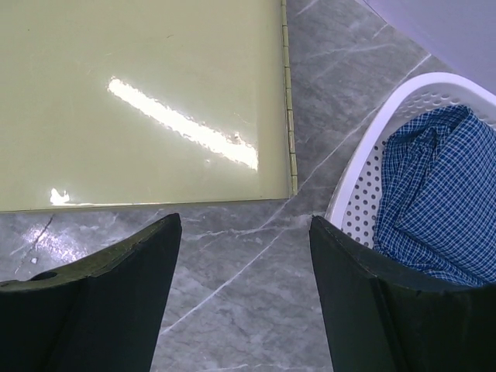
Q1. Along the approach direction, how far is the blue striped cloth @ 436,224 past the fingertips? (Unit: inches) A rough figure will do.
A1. 4 inches

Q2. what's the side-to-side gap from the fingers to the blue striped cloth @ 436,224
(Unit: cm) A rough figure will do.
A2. right 20 centimetres

